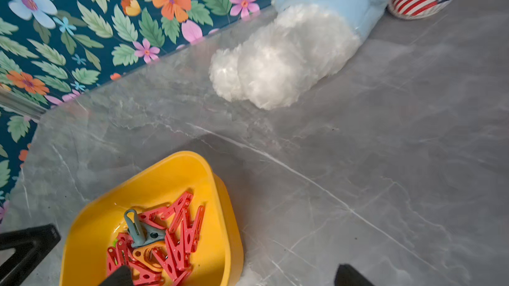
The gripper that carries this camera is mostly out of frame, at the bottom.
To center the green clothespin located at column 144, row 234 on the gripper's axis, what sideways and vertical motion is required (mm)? left by 121 mm, down by 135 mm
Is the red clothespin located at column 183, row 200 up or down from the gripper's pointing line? down
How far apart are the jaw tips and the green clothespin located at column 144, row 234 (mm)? approximately 239 mm
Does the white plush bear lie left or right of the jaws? right
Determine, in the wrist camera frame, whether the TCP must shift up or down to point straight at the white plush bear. up
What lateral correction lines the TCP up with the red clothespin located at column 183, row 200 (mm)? left by 65 mm
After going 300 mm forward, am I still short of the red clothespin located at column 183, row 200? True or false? false
